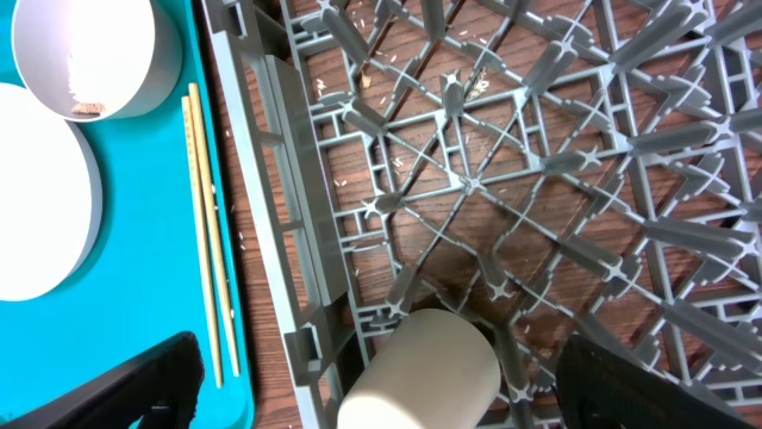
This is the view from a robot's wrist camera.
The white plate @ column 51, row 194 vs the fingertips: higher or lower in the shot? higher
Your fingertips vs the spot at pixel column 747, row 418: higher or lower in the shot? higher
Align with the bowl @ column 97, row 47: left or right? left
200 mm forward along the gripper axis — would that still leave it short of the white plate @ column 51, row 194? yes
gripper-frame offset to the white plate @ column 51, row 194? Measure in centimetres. 29.4 cm to the left, then 5.6 cm down, then 24.5 cm forward
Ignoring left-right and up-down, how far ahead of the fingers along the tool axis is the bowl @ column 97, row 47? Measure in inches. roughly 10.4 in
